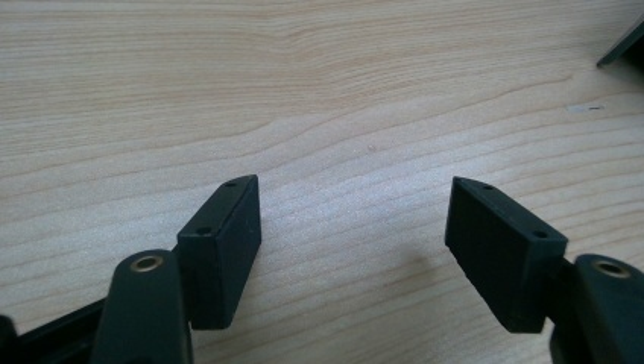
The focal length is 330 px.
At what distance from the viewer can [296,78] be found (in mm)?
145

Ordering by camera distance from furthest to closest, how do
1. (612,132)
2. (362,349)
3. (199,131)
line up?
(612,132) > (199,131) > (362,349)

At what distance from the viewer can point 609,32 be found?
193 mm

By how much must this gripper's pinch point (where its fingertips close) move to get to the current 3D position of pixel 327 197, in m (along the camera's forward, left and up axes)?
(0.007, 0.008, 0.002)

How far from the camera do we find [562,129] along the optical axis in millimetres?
152

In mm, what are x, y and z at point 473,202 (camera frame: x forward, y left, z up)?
(84, -38, -5)

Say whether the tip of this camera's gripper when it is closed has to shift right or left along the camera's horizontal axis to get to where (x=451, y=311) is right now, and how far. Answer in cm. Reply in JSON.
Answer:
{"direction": "right", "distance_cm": 3.3}

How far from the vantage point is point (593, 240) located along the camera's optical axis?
0.415 ft

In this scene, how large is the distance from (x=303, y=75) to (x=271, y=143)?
39mm

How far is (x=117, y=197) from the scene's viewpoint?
0.361ft

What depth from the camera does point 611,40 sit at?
190 millimetres

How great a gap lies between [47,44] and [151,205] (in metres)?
0.089

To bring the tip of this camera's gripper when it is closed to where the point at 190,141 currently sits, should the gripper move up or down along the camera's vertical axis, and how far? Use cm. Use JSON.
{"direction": "up", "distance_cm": 2.3}

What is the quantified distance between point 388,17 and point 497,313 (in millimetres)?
153

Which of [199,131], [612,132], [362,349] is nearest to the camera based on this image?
[362,349]

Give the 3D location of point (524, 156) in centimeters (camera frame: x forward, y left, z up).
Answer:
(14.2, -8.8, 1.1)

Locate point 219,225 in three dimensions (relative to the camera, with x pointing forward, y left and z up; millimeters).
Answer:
(69, 21, -9)

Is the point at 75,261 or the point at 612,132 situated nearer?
the point at 75,261

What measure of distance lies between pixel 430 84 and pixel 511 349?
0.112 m

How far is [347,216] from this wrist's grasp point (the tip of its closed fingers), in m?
0.007

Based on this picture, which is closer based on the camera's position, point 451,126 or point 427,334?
point 427,334

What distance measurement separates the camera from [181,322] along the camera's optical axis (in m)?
0.051

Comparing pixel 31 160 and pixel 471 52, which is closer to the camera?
pixel 31 160

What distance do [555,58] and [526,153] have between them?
0.241 feet

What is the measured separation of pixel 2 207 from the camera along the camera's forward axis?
0.104 m

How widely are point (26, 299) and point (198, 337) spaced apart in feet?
0.163

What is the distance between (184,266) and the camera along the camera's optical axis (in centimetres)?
6.7
